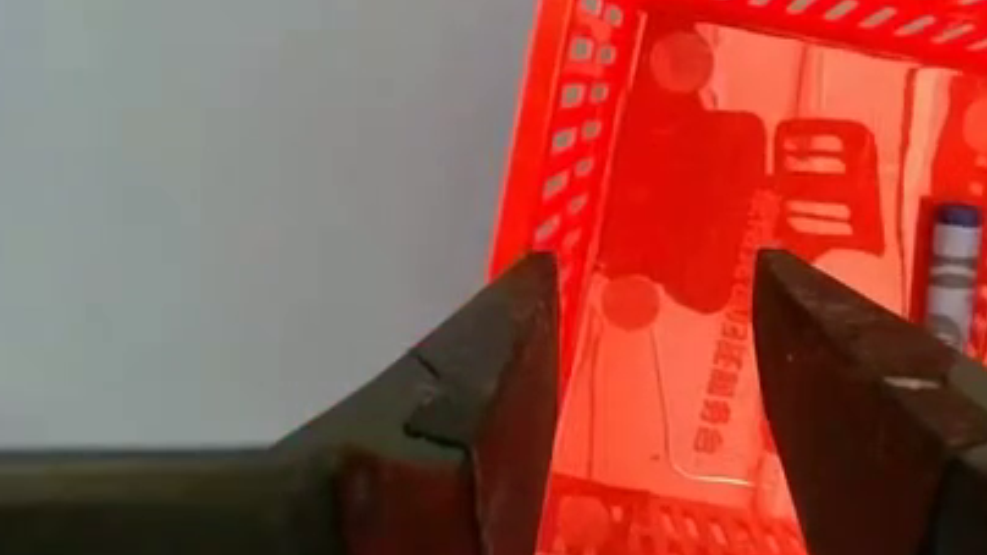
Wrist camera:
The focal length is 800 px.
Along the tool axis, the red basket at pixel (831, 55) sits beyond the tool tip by 0.058m.
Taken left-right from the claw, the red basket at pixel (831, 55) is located 0.037m right.
